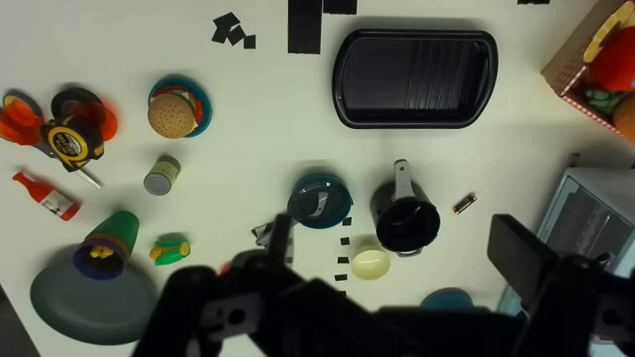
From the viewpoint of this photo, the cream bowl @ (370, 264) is 760 mm away.
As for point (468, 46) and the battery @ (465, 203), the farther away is the battery @ (465, 203).
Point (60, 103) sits 565 mm from the camera.
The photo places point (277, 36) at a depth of 546 mm.
